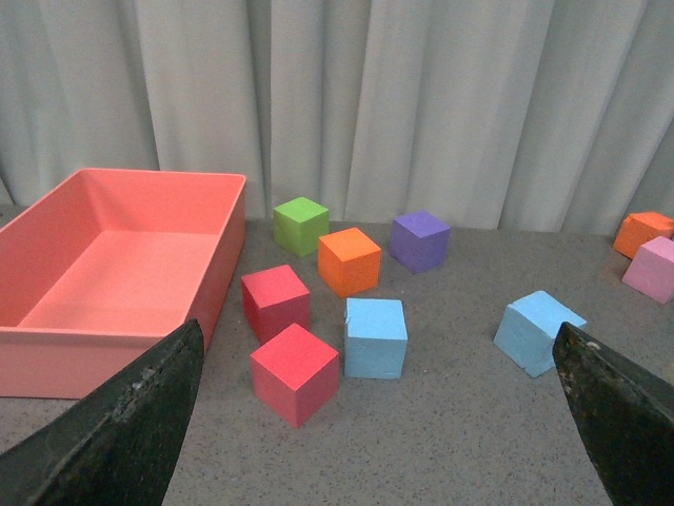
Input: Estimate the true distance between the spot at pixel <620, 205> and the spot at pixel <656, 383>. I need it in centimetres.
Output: 76.2 cm
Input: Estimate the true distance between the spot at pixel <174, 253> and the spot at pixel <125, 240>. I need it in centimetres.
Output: 9.0 cm
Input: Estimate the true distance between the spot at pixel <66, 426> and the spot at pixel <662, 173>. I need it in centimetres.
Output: 87.1 cm
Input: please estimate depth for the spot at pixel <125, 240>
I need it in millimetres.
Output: 641 mm
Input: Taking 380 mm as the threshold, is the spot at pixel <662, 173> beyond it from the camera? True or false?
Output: True
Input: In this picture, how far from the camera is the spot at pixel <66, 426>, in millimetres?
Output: 65 mm
